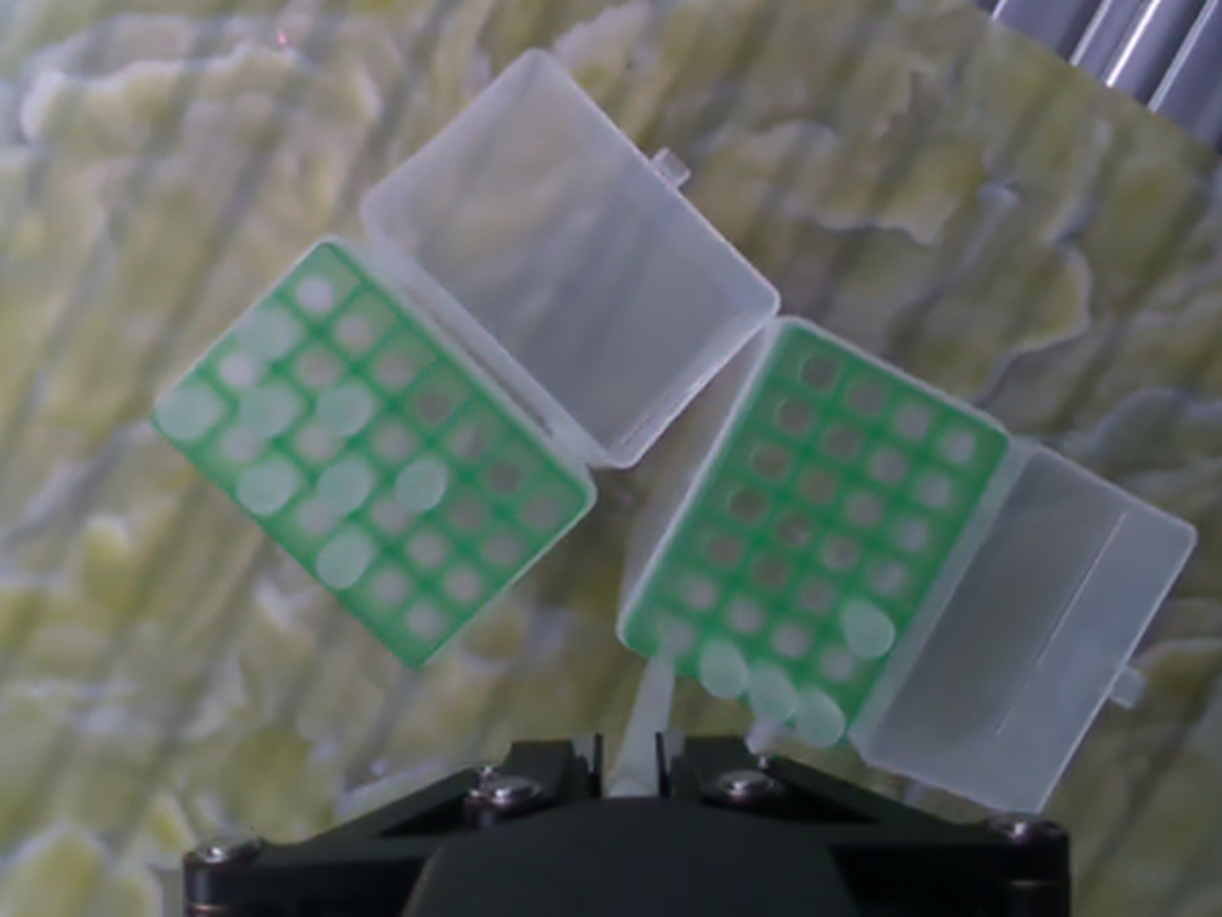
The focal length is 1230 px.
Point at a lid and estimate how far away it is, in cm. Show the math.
Position in the image: (1008, 668)
Endpoints: (951, 790), (1120, 488)
Apparent size = √((1120 - 951)² + (790 - 488)²) = 346 px
Real size ≈ 13.9 cm
Distance from the camera = focal length · real size / apparent size = 1230 · 13.9 / 346 = 49.4 cm
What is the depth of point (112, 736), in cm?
55.0
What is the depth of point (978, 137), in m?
0.53
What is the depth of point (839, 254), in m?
0.53
